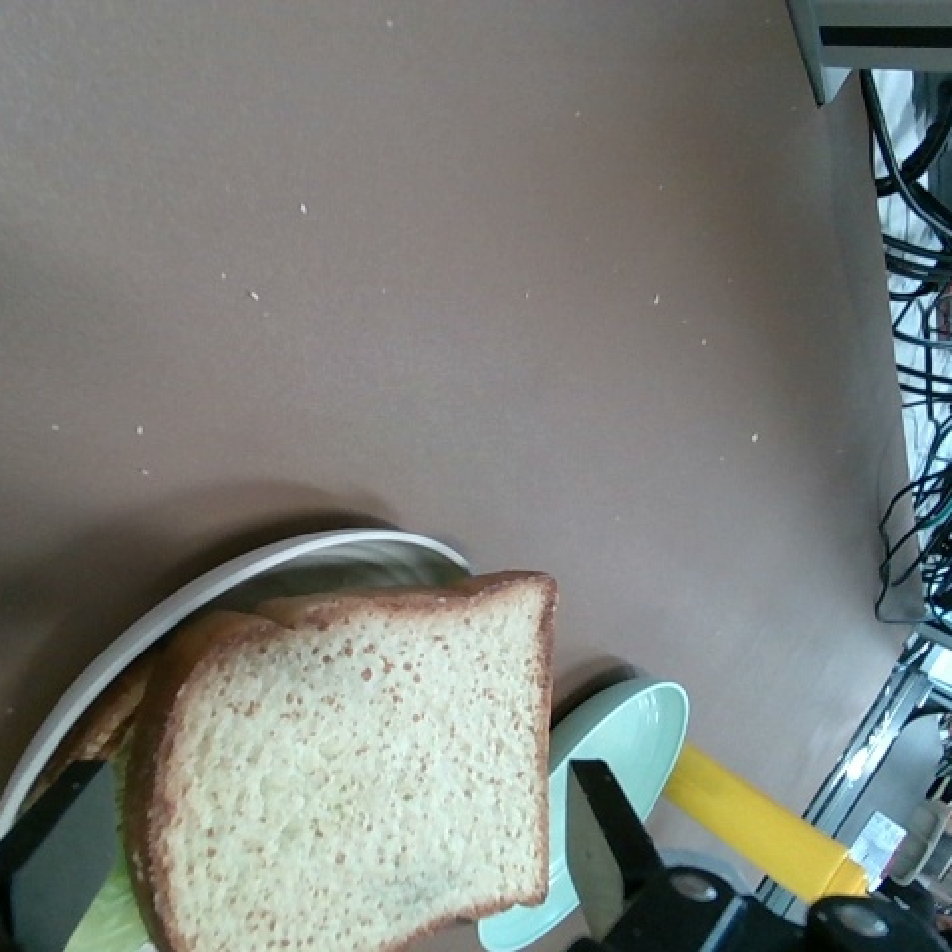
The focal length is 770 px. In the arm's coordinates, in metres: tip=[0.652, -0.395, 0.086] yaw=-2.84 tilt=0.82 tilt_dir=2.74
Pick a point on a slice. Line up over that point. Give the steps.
Slice: pixel (338, 768)
Where the gripper would land: (234, 653)
Error right in the image ≈ 0.016 m
Error up in the image ≈ -0.042 m
Image right, in the arm's axes = (cos(yaw), sin(yaw)) = (cos(-2.84), sin(-2.84)) = (-0.955, -0.297)
Image up, in the arm's axes = (-sin(yaw), cos(yaw)) = (0.297, -0.955)
Move = error right × image right + error up × image up = 0.016 × (-0.955, -0.297) + (-0.042) × (0.297, -0.955) = (-0.028, 0.035) m
New position = tip + move = (0.652, -0.395) + (-0.028, 0.035) = (0.624, -0.360) m
Distance to move = √((-0.028)² + 0.035²) = 0.045 m
Lined up before the move (within 0.02 m)? 0.045 ≥ 0.02, so no
